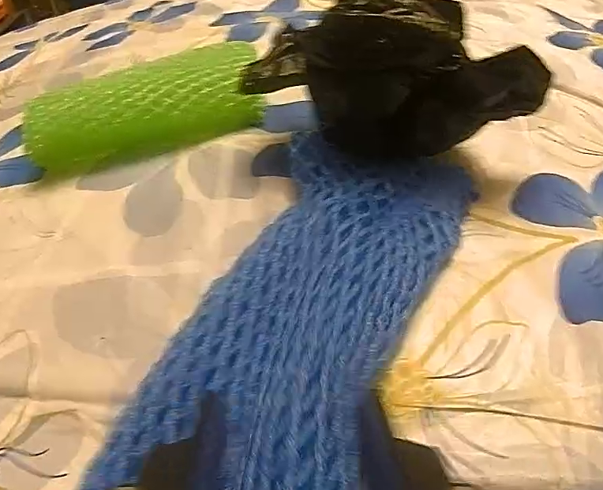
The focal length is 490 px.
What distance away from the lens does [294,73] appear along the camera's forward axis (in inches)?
7.14

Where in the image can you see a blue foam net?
(319, 280)

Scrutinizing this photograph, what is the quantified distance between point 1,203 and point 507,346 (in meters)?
0.234

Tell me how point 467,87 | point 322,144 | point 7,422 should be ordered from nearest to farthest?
point 7,422 → point 467,87 → point 322,144

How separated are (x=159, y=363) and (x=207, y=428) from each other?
0.043 meters

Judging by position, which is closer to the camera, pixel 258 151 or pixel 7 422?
pixel 7 422

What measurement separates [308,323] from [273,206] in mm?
63

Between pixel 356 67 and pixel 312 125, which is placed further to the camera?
pixel 312 125

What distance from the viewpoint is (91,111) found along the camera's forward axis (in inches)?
8.35

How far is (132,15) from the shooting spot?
40.0 cm

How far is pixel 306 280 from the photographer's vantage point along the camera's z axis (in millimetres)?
151

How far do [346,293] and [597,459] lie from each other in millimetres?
90

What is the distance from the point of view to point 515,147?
0.668ft

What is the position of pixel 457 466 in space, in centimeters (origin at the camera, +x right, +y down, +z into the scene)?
(4.1, 5.6, 11.2)

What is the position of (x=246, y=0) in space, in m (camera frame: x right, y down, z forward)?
(-0.045, -0.210, 0.378)

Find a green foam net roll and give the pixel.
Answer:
(140, 114)

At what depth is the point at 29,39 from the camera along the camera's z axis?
42.1 centimetres

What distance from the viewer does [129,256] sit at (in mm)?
177

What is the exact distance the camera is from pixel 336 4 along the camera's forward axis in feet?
0.514
